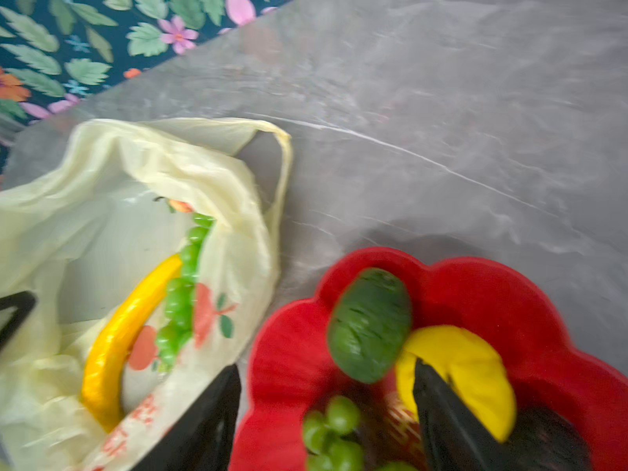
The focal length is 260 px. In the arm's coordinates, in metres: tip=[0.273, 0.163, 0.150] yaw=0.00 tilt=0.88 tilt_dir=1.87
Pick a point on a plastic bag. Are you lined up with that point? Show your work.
Plastic bag: at (49, 252)
Going straight down, the gripper lands at: (365, 358)
Offset right in the picture ≈ -0.351 m
Offset up in the picture ≈ 0.097 m
Picture right, in the arm's axes = (cos(yaw), sin(yaw)) = (cos(0.00), sin(0.00)) = (1.000, 0.000)
Picture up, in the arm's axes = (-sin(yaw), cos(yaw)) = (0.000, 1.000)
Move = offset right × picture right + offset up × picture up = -0.351 × (1.000, 0.000) + 0.097 × (0.000, 1.000) = (-0.351, 0.097) m
New position = tip + move = (0.273, 0.163) + (-0.351, 0.097) = (-0.078, 0.260) m
Length of the move = √((-0.351)² + 0.097²) = 0.364 m
Lined up (within 0.02 m)? 0.364 ≥ 0.02, so no
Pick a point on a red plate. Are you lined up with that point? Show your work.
Red plate: at (470, 293)
Going straight down, the gripper lands at: (365, 358)
Offset right in the picture ≈ 0.071 m
Offset up in the picture ≈ 0.039 m
Picture right, in the arm's axes = (cos(yaw), sin(yaw)) = (cos(0.00), sin(0.00)) = (1.000, 0.000)
Picture up, in the arm's axes = (-sin(yaw), cos(yaw)) = (0.000, 1.000)
Move = offset right × picture right + offset up × picture up = 0.071 × (1.000, 0.000) + 0.039 × (0.000, 1.000) = (0.071, 0.039) m
New position = tip + move = (0.273, 0.163) + (0.071, 0.039) = (0.344, 0.202) m
Length of the move = √(0.071² + 0.039²) = 0.081 m
Lined up (within 0.02 m)? 0.081 ≥ 0.02, so no
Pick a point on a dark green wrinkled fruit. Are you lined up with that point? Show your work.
Dark green wrinkled fruit: at (371, 316)
Going straight down, the gripper lands at: (365, 358)
Offset right in the picture ≈ 0.006 m
Offset up in the picture ≈ 0.024 m
Picture right, in the arm's axes = (cos(yaw), sin(yaw)) = (cos(0.00), sin(0.00)) = (1.000, 0.000)
Picture up, in the arm's axes = (-sin(yaw), cos(yaw)) = (0.000, 1.000)
Move = offset right × picture right + offset up × picture up = 0.006 × (1.000, 0.000) + 0.024 × (0.000, 1.000) = (0.006, 0.024) m
New position = tip + move = (0.273, 0.163) + (0.006, 0.024) = (0.279, 0.187) m
Length of the move = √(0.006² + 0.024²) = 0.025 m
Lined up (within 0.02 m)? 0.025 ≥ 0.02, so no
